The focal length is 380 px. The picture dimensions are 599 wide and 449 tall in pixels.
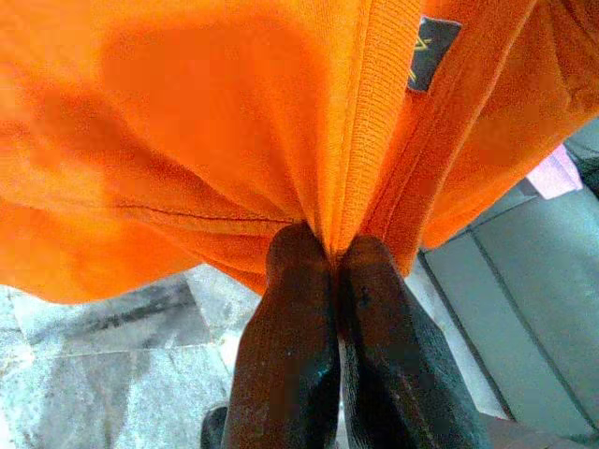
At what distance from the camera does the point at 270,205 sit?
9.3 cm

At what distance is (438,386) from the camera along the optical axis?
57mm

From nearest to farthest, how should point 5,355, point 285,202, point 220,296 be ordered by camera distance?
point 285,202, point 5,355, point 220,296

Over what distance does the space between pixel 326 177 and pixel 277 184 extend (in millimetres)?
18

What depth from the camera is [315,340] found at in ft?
0.198

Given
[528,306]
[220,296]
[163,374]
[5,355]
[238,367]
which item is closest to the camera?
[238,367]

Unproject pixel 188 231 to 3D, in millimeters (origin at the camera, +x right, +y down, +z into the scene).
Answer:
(-33, 2, 111)

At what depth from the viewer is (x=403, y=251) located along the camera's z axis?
0.097m

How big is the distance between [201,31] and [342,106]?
0.035 metres

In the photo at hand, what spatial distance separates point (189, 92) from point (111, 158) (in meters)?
0.034

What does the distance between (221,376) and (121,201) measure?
0.669m

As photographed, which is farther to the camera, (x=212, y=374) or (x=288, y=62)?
(x=212, y=374)

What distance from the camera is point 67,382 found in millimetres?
573

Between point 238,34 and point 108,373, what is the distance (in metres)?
0.668

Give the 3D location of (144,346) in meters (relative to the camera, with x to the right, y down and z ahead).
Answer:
(-0.274, 0.208, 0.652)

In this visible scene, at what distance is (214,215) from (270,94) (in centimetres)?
3.8

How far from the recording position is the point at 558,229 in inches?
33.10

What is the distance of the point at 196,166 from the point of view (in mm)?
96

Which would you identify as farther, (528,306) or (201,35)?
(528,306)

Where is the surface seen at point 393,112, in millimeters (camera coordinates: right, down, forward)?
(18, -22, 74)

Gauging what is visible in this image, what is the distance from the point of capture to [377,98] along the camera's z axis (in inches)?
2.79

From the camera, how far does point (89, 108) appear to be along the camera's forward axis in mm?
99
